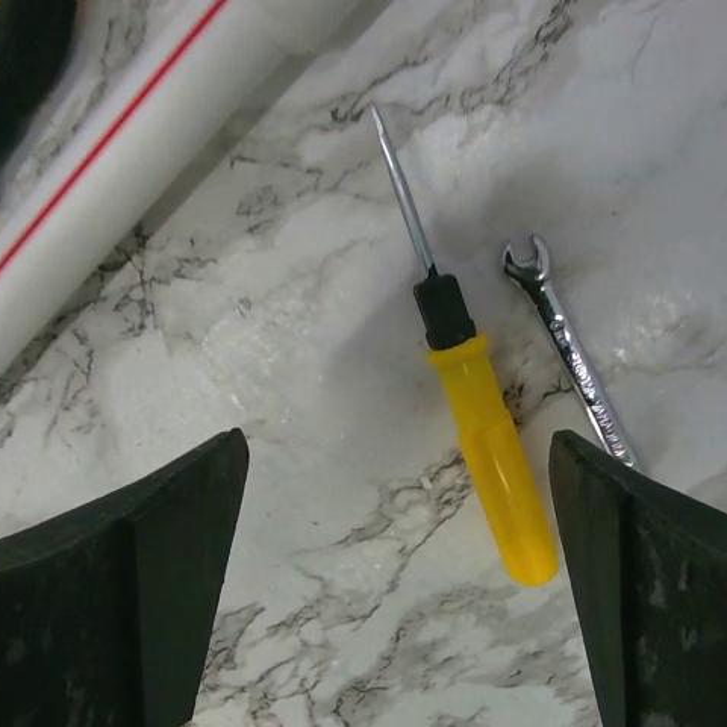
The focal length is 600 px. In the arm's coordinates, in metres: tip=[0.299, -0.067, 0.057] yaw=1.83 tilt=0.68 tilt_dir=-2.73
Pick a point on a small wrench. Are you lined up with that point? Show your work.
Small wrench: pixel (532, 273)
Where the gripper would land if it went straight down: (415, 405)
Offset right in the image: about 0.036 m
Offset up in the image: about 0.040 m
Image right, in the arm's axes = (cos(yaw), sin(yaw)) = (cos(1.83), sin(1.83)) = (-0.256, 0.967)
Image up, in the arm's axes = (-sin(yaw), cos(yaw)) = (-0.967, -0.256)
Move = offset right * image right + offset up * image up = 0.036 * (-0.256, 0.967) + 0.040 * (-0.967, -0.256) = (-0.048, 0.025) m
Target = tip + move = (0.299, -0.067) + (-0.048, 0.025) = (0.251, -0.042) m
Length of the move = sqrt((-0.048)^2 + 0.025^2) = 0.054 m
Lined up (within 0.02 m)? 0.054 >= 0.02, so no
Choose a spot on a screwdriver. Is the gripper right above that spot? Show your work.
Screwdriver: pixel (492, 450)
Where the gripper would land if it went straight down: (415, 405)
Offset right in the image: about 0.024 m
Offset up in the image: about -0.010 m
Image right, in the arm's axes = (cos(yaw), sin(yaw)) = (cos(1.83), sin(1.83)) = (-0.256, 0.967)
Image up, in the arm's axes = (-sin(yaw), cos(yaw)) = (-0.967, -0.256)
Move = offset right * image right + offset up * image up = 0.024 * (-0.256, 0.967) + (-0.010) * (-0.967, -0.256) = (0.004, 0.026) m
Target = tip + move = (0.299, -0.067) + (0.004, 0.026) = (0.303, -0.041) m
Length of the move = sqrt(0.004^2 + 0.026^2) = 0.026 m
Lined up (within 0.02 m)? 0.026 >= 0.02, so no
